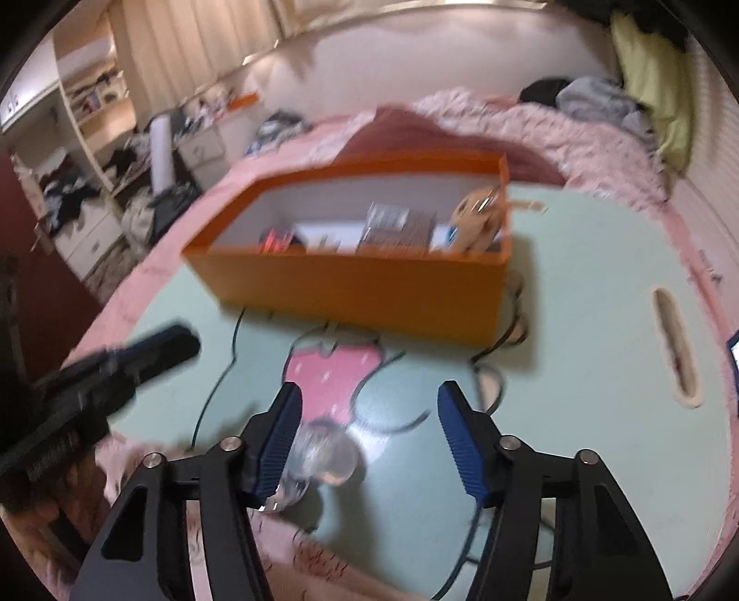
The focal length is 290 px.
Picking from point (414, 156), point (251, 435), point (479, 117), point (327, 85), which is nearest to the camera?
point (251, 435)

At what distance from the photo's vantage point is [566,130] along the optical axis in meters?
0.551

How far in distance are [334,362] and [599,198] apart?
333mm

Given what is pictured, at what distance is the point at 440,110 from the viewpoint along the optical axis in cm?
76.4

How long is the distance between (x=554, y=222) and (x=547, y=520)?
9.50 inches

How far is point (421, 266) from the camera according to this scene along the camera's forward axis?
123mm

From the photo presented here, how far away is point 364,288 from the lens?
15.1cm

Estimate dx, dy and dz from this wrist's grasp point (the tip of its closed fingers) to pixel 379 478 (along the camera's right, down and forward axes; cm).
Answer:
(0.4, 4.5, -0.4)

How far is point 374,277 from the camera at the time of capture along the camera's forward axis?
5.51 inches

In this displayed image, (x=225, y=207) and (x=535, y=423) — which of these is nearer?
(x=535, y=423)

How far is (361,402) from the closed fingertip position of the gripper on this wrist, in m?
0.030

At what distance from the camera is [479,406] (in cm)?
13.7

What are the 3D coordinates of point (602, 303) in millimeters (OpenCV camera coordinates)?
(165, -8, 152)

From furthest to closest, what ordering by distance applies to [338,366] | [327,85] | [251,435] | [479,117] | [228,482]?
[327,85]
[479,117]
[338,366]
[251,435]
[228,482]

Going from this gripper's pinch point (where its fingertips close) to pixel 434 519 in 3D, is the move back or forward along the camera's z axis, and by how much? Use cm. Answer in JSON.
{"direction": "back", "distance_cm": 2.4}

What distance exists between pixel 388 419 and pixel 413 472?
3.3 centimetres

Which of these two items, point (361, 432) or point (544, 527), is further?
point (361, 432)

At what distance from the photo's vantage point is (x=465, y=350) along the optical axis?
161mm

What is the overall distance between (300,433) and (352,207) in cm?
20.7

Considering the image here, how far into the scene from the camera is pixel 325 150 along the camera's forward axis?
0.718 m

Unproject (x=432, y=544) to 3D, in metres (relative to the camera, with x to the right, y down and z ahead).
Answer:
(0.029, 0.106, 0.097)

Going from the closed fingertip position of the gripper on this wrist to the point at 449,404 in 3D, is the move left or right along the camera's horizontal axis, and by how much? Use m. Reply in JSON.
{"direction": "right", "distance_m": 0.029}

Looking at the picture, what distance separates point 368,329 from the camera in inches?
7.34

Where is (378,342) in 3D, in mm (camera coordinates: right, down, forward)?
(5, 18, 179)

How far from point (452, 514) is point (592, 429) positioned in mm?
87

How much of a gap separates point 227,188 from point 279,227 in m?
0.971

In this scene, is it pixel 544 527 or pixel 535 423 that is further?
pixel 535 423
